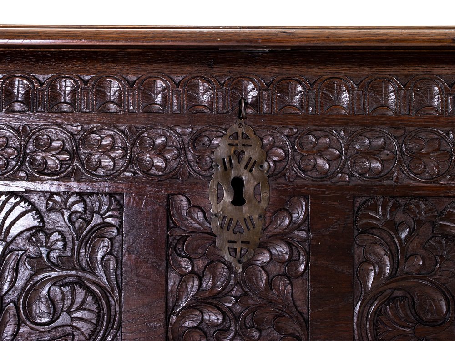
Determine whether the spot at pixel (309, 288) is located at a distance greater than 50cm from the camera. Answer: yes
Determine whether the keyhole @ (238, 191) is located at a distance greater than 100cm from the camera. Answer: no
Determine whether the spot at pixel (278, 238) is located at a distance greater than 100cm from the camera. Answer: no
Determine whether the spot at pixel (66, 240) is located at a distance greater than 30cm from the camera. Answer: yes
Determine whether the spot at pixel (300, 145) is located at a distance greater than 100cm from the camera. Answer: no
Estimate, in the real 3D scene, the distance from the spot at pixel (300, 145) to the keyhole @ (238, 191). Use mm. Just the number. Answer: 93
